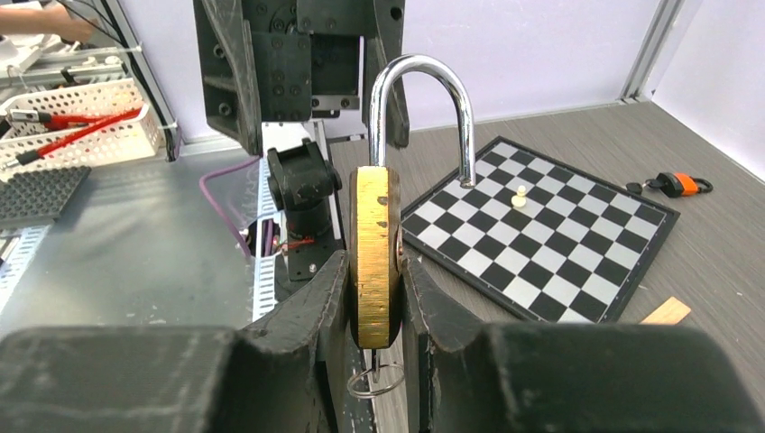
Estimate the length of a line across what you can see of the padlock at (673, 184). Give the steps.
Actual span ≈ 10.5 cm
Edges: (647, 184), (711, 184)
Span in pixels = 711 − 647 = 64 px
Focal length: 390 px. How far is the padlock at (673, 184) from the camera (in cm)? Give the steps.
Depth = focal length × actual span ÷ span in pixels = 390 × 10.5 ÷ 64 = 64.0 cm
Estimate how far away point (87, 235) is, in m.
0.606
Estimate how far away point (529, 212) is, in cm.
58.6
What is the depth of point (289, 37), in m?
0.217
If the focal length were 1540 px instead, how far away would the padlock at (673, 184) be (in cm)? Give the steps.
Depth = focal length × actual span ÷ span in pixels = 1540 × 10.5 ÷ 64 = 252.7 cm
